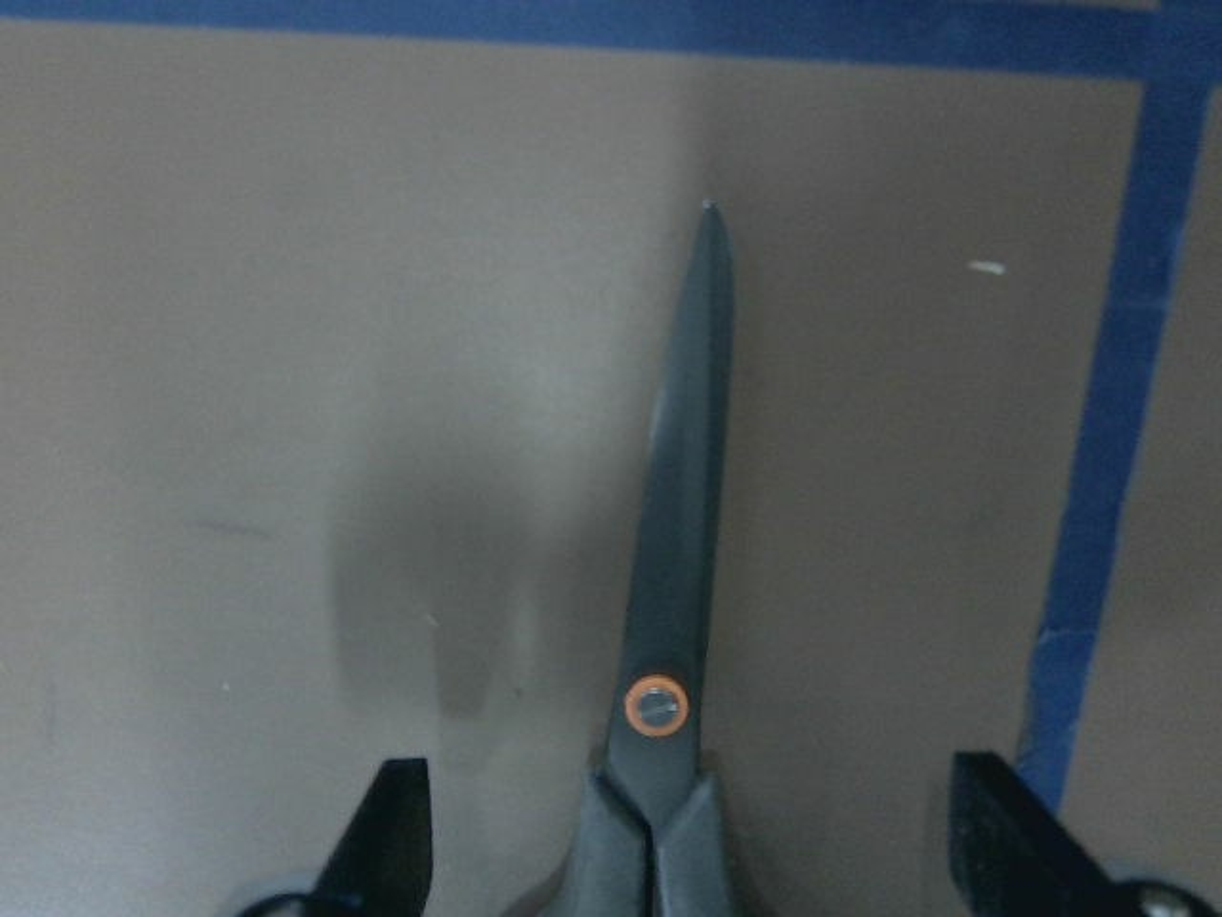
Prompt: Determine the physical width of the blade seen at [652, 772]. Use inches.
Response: Around 0.5 in across.

